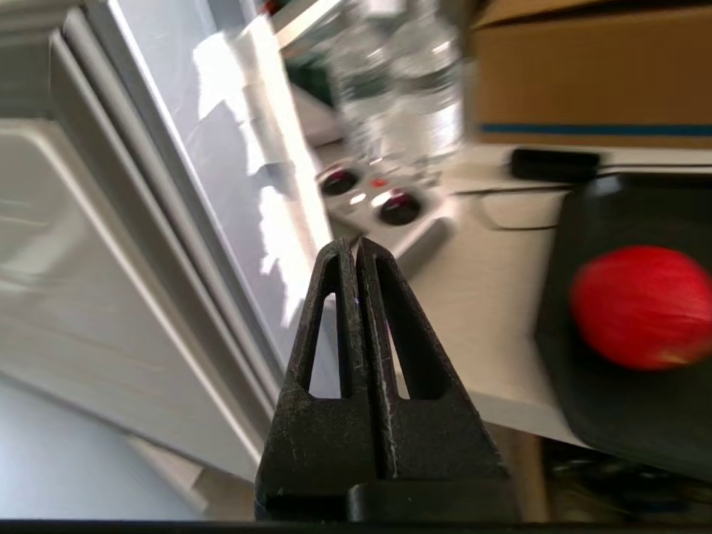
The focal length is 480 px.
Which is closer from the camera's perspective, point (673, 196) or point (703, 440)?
point (703, 440)

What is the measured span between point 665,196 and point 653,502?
33.34 inches

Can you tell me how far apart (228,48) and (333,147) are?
0.538 m

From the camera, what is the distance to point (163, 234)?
0.187 m

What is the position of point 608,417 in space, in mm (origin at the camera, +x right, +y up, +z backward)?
(171, -102, -340)

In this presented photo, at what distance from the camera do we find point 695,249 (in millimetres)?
437

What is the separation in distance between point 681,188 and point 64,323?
0.562 meters

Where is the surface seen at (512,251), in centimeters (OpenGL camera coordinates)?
(15.6, 1.6, -49.8)

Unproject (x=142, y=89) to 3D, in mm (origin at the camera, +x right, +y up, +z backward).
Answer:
(-71, 59, -152)

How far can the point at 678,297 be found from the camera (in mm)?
321

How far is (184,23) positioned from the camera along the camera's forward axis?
6.26 inches

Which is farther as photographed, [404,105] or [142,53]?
[404,105]

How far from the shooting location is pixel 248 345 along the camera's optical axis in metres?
0.234

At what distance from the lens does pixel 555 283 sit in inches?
16.99

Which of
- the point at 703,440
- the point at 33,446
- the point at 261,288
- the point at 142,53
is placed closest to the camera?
the point at 142,53

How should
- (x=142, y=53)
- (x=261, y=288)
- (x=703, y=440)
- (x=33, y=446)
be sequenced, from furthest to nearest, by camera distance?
1. (x=33, y=446)
2. (x=703, y=440)
3. (x=261, y=288)
4. (x=142, y=53)

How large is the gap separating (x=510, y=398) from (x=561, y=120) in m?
0.413

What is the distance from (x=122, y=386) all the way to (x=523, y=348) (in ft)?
1.040

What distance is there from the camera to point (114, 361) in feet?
0.988

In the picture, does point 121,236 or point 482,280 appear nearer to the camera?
point 121,236

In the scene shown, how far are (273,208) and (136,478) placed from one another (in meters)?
0.870

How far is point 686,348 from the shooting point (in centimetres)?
32.0

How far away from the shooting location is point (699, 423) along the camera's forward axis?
32.8 centimetres
